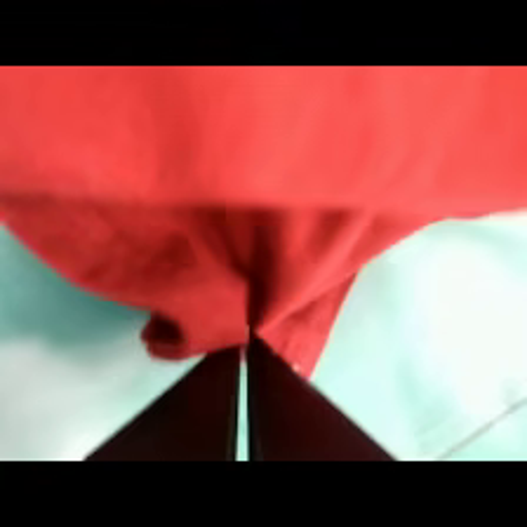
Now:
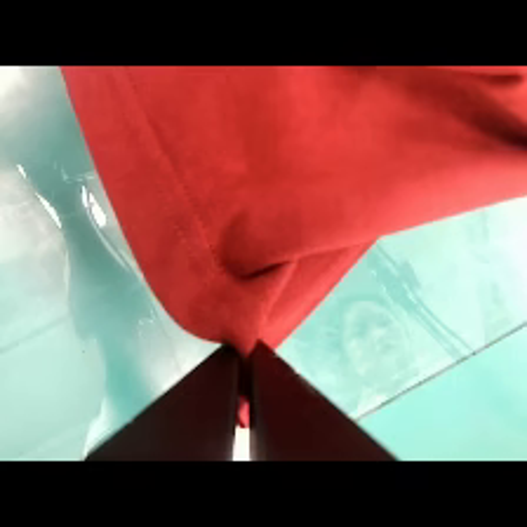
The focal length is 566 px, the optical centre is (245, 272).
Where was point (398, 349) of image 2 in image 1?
out of view
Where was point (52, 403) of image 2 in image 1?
out of view
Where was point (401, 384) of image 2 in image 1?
out of view
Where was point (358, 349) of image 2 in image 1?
out of view
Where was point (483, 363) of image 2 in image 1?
out of view
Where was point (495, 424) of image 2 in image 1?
out of view
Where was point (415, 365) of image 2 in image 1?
out of view
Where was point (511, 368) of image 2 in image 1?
out of view
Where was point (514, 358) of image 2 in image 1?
out of view
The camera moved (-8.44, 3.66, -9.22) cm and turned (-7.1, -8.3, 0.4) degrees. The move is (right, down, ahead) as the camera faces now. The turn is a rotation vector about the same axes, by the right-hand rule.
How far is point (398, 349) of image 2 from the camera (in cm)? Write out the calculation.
Same point in image 1: out of view, so can't triangulate
Depth by eye ≈ 30.5 cm
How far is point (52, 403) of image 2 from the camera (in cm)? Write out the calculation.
Same point in image 1: out of view, so can't triangulate
Depth by eye ≈ 25.7 cm
